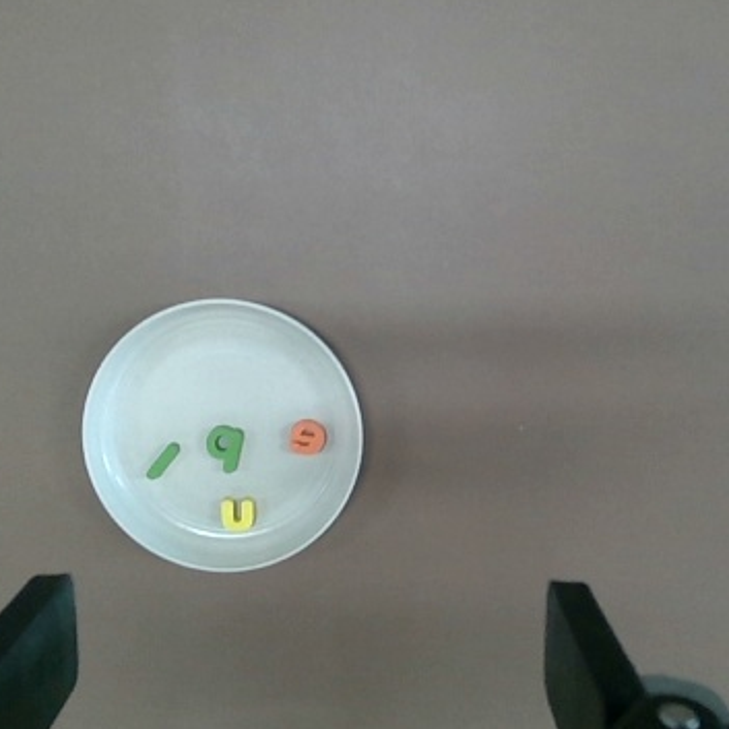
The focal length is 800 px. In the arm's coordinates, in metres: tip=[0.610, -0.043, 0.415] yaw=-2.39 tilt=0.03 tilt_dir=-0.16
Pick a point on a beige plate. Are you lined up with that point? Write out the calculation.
Beige plate: pixel (222, 356)
Spot straight below the gripper: (361, 337)
Offset right in the picture ≈ -0.101 m
Offset up in the picture ≈ -0.013 m
Picture right, in the arm's axes = (cos(yaw), sin(yaw)) = (cos(-2.39), sin(-2.39)) = (-0.731, -0.683)
Picture up, in the arm's axes = (-sin(yaw), cos(yaw)) = (0.683, -0.731)
Move = offset right × picture right + offset up × picture up = -0.101 × (-0.731, -0.683) + (-0.013) × (0.683, -0.731) = (0.065, 0.078) m
Target = tip + move = (0.610, -0.043) + (0.065, 0.078) = (0.675, 0.035) m
Length of the move = √(0.065² + 0.078²) = 0.102 m
Lined up (within 0.02 m)? 0.102 ≥ 0.02, so no
